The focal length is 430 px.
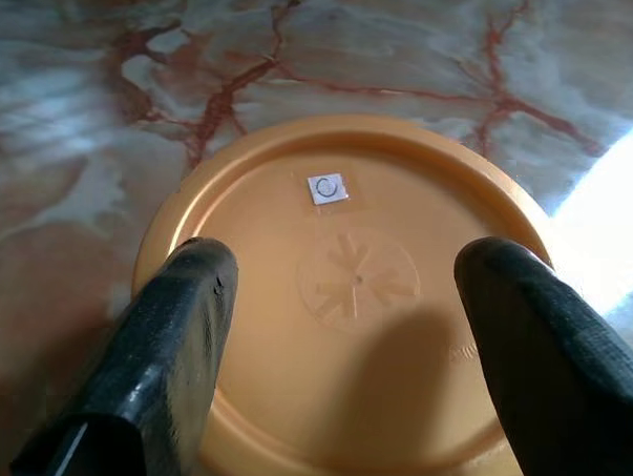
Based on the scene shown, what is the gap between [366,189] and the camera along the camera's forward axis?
0.14 m

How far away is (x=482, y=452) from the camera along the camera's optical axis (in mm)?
92

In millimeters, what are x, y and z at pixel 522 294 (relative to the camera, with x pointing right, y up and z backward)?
(35, -10, -72)

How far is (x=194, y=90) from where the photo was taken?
0.25 meters

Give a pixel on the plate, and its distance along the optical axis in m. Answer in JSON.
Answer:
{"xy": [346, 306], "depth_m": 0.119}

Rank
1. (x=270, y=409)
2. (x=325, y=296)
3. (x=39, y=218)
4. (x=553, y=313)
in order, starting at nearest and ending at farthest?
(x=553, y=313)
(x=270, y=409)
(x=325, y=296)
(x=39, y=218)

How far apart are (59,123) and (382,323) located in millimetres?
208

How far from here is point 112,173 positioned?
0.21 m

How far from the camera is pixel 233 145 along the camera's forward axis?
141 millimetres

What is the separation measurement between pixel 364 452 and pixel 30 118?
9.41 inches

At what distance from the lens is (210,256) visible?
0.291ft

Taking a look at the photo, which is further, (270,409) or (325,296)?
(325,296)

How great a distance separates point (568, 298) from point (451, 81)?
241mm

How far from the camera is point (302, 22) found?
11.96 inches

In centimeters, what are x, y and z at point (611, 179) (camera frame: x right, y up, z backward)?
(16.3, 3.2, -23.3)

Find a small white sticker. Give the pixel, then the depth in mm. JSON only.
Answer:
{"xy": [328, 189], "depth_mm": 142}

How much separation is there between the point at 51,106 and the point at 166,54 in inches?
2.99

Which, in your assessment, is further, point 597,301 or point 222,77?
point 222,77

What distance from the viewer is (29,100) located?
9.29 inches
